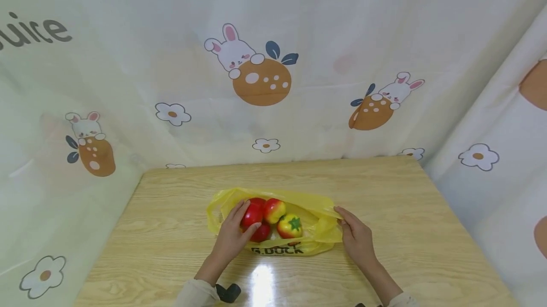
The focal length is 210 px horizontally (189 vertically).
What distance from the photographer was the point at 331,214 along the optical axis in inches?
20.68

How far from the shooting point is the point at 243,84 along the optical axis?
1.592 ft

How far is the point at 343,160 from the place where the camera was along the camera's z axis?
2.604ft

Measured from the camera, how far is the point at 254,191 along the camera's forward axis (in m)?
0.608

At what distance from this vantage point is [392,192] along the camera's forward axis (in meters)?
0.640

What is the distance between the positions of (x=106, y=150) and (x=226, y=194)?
15.68 inches

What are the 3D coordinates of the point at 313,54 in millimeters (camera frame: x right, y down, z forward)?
(104, -235, 449)

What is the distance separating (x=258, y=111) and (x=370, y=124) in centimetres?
35.8

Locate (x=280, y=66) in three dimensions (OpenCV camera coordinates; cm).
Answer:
(3.5, -20.8, 45.1)

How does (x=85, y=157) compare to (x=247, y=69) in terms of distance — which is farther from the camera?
(x=85, y=157)

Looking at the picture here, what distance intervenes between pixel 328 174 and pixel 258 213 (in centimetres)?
33.0

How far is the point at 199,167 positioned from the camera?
0.824 metres

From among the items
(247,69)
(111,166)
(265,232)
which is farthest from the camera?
(111,166)

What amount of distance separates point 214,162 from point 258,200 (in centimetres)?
30.7

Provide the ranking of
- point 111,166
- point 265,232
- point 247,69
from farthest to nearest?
point 111,166
point 265,232
point 247,69

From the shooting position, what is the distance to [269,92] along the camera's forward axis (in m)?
0.506

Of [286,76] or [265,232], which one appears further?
[265,232]

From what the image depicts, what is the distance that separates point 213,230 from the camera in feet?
1.880

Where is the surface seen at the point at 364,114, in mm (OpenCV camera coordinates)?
(293, -129, 618)

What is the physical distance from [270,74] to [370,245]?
0.462 meters

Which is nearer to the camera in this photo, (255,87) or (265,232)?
(255,87)

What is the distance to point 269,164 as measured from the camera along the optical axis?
0.825 meters

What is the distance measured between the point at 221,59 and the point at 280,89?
149 millimetres
